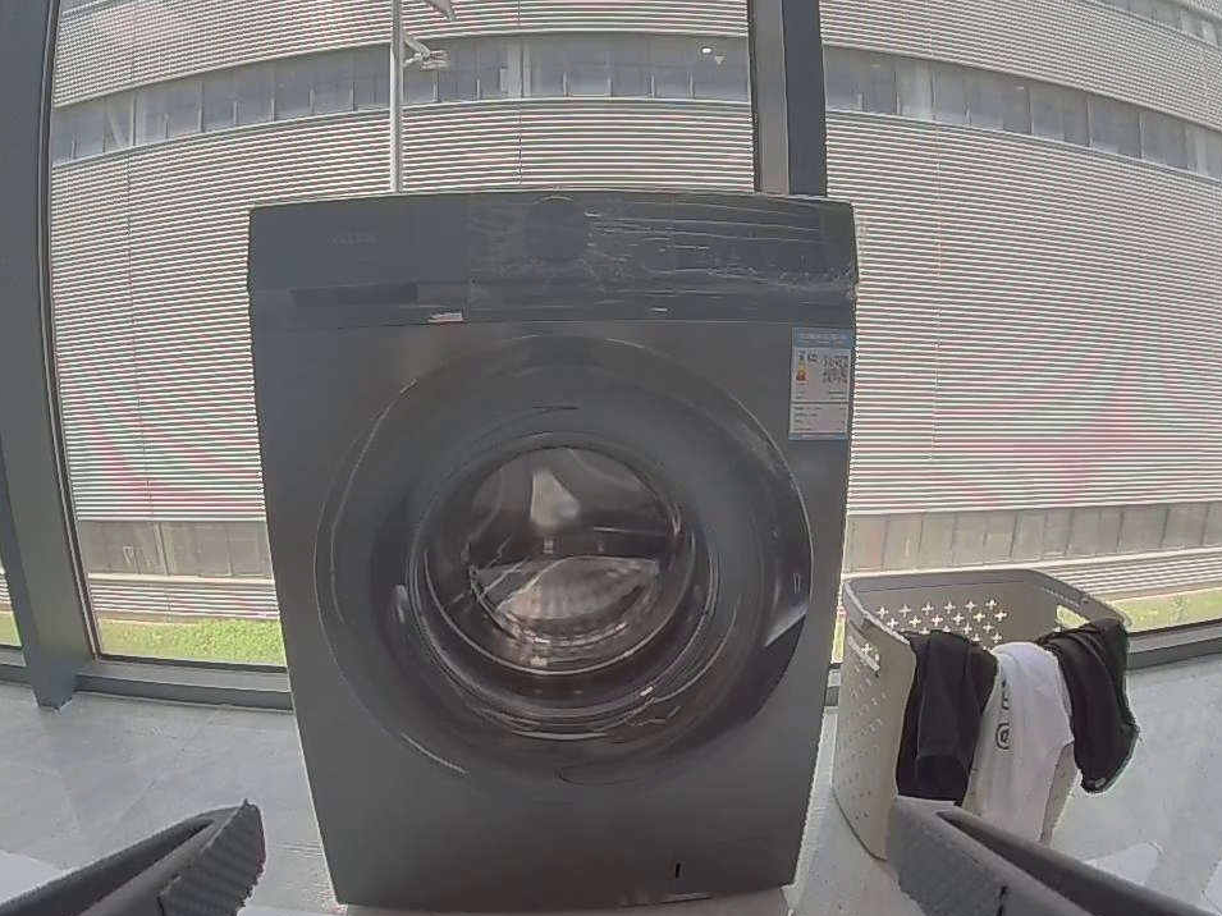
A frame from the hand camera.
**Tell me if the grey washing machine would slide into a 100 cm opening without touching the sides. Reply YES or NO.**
YES

